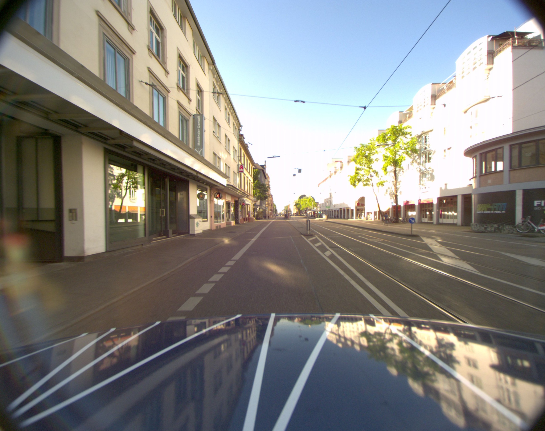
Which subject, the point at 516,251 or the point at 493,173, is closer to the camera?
the point at 516,251

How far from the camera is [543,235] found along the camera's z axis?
455 inches

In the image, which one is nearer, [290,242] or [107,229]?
[107,229]

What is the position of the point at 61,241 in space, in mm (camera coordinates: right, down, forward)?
(-5961, 673, 5382)

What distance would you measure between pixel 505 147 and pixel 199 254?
20625 millimetres

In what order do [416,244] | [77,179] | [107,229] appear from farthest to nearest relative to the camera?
[416,244] → [107,229] → [77,179]

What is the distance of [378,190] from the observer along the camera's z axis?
38891 millimetres

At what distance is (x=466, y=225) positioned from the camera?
21.3m

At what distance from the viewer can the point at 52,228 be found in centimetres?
525

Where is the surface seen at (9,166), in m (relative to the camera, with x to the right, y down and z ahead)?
(-7.27, -1.40, 5.28)

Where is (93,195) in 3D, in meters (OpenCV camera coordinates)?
(-5.41, -0.68, 5.75)

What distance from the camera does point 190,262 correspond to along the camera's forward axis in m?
6.56

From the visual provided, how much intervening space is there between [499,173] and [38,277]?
937 inches

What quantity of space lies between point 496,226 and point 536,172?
388cm

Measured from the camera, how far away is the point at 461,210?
841 inches

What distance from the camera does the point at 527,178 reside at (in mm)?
12315

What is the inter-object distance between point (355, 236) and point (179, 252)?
1167cm

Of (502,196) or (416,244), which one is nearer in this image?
(416,244)

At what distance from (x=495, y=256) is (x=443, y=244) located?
2740 millimetres

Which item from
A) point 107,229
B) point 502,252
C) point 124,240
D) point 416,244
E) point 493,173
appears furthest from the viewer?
point 493,173

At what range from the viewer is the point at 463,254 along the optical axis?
7627 mm

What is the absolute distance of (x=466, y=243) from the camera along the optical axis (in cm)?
1044

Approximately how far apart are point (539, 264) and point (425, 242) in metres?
4.75
